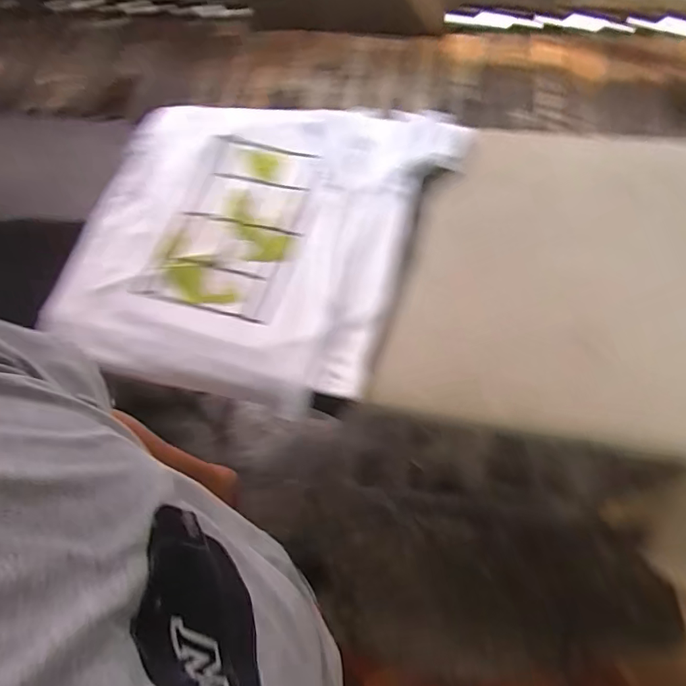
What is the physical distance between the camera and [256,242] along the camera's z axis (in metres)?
0.85

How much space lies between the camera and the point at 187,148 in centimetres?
97.2

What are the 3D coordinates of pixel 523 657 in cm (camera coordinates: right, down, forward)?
(46.4, 81.0, 120.9)

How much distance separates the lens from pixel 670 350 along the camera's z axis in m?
0.73

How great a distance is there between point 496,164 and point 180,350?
67.3cm

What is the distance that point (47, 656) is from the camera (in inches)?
7.09

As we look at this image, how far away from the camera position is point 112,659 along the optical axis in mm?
203

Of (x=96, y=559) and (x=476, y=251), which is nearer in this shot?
(x=96, y=559)

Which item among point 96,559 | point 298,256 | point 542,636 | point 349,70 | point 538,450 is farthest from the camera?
point 349,70

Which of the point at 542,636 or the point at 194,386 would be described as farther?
the point at 542,636

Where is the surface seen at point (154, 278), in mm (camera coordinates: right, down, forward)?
(-330, -113, 820)

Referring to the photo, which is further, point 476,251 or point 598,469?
point 598,469

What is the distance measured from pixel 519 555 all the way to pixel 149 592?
1.30 meters

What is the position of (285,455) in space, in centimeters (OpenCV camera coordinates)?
(-17.9, 34.9, 145.9)

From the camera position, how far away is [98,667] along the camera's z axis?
0.20m

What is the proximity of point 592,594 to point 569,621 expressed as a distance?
92mm

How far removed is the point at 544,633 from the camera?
3.977 feet

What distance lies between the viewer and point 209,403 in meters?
1.51

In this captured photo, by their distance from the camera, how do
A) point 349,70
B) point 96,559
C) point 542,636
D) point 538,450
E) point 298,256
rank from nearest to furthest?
1. point 96,559
2. point 298,256
3. point 542,636
4. point 538,450
5. point 349,70

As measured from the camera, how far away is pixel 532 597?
126.0 centimetres

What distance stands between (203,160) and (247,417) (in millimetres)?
836

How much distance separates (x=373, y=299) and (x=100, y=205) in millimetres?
583

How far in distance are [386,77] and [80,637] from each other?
104.60 inches
